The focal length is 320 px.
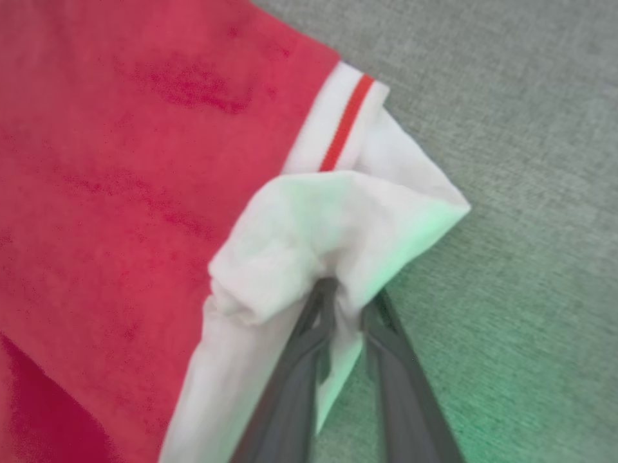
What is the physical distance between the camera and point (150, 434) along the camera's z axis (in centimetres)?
9.8

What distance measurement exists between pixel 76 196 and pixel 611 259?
156mm

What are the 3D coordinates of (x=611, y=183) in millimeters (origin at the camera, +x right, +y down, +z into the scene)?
(84, -13, 80)

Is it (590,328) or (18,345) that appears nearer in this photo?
(590,328)

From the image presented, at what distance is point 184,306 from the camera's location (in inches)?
3.74

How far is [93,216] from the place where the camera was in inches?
3.96

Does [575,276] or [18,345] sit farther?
[18,345]

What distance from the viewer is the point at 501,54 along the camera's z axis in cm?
8.4

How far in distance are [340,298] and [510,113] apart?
0.229ft

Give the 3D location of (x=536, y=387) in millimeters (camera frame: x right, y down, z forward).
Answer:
(65, 45, 84)

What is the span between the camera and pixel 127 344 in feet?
0.322

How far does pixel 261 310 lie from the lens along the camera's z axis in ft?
0.265

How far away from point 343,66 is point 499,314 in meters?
0.082

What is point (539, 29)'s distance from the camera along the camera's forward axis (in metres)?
0.083

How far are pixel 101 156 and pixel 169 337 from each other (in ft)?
0.188

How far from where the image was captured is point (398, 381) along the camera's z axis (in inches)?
2.35

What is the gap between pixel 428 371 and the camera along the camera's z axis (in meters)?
0.090

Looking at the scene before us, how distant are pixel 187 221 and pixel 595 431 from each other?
0.132 m

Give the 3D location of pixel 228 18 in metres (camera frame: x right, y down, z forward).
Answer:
(-0.023, -0.062, 0.094)

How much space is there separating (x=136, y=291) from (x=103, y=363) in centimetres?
2.4
